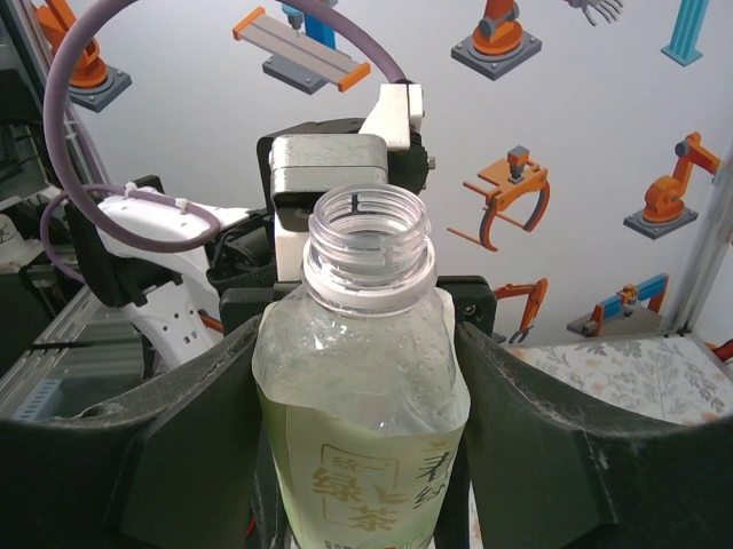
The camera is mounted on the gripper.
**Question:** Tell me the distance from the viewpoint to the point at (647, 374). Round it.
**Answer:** 76 cm.

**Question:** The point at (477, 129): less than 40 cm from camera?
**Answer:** Nope.

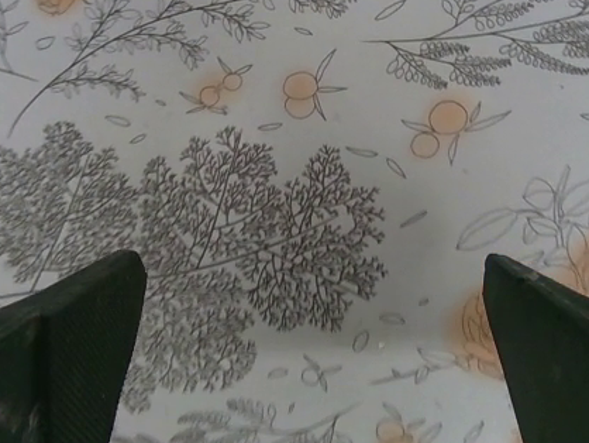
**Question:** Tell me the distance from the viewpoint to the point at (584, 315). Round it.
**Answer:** 10 cm.

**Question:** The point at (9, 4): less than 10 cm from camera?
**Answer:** Nope.

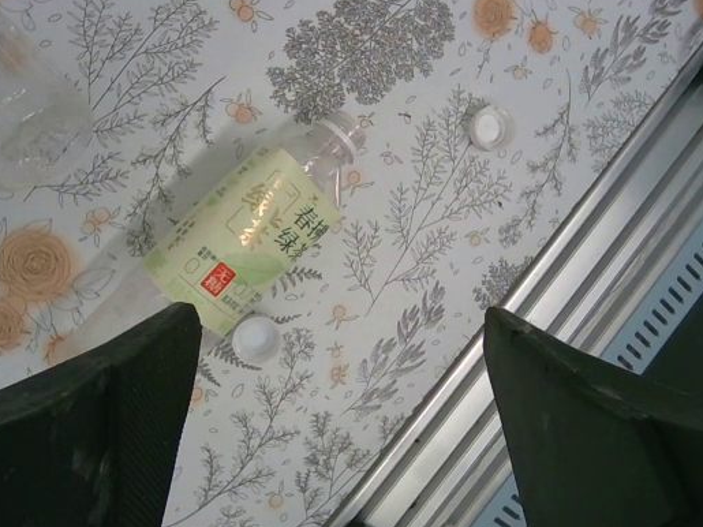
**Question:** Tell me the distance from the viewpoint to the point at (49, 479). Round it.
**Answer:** 8 cm.

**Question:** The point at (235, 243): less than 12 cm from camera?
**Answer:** Nope.

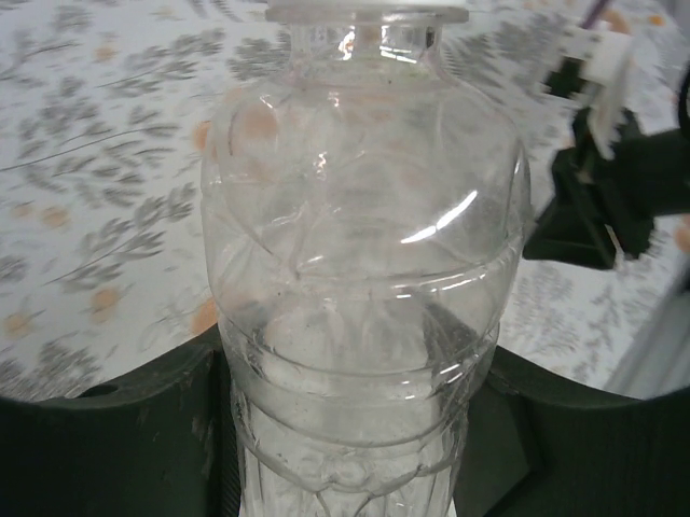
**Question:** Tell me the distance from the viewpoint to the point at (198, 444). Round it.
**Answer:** 9 cm.

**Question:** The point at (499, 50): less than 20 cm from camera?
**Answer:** Nope.

